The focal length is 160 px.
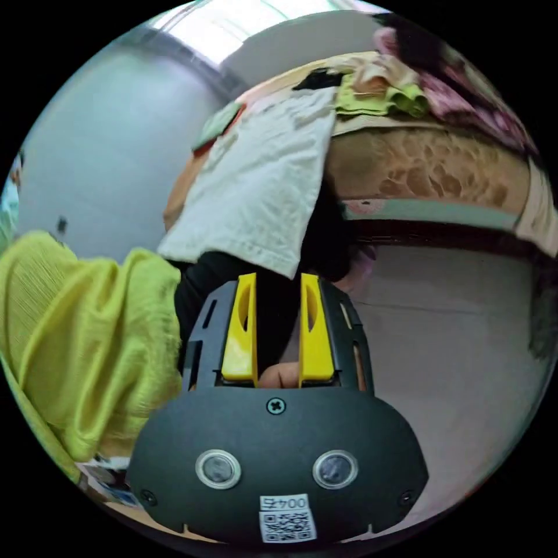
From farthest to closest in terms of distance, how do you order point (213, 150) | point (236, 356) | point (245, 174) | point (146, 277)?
point (213, 150) > point (245, 174) > point (146, 277) > point (236, 356)

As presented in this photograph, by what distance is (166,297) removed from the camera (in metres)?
0.190

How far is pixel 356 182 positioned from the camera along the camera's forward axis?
10.48 inches

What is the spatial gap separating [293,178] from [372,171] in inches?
6.28

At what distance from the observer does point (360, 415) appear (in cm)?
4.0

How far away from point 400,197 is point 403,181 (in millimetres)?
41

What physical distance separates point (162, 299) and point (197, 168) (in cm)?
71.2

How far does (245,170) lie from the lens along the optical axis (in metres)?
0.325

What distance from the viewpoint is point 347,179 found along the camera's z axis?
0.269m

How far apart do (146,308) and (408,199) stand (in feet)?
1.564

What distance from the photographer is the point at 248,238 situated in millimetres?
195

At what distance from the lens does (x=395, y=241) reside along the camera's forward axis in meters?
0.511

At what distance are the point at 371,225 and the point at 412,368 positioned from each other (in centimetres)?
54.3

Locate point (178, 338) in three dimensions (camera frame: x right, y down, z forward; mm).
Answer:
(-125, 67, 172)

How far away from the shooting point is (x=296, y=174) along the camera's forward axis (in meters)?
0.213

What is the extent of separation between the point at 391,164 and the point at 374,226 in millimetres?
330

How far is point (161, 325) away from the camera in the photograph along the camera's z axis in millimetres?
159

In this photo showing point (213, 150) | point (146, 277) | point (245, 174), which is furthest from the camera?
point (213, 150)

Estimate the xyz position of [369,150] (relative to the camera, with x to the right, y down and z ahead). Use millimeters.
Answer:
(157, -233, 199)

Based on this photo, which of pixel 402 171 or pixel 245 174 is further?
pixel 245 174

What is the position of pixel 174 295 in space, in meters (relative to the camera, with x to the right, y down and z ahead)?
(-0.151, 0.016, 0.203)

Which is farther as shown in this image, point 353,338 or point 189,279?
point 189,279

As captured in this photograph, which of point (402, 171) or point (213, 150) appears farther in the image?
point (213, 150)
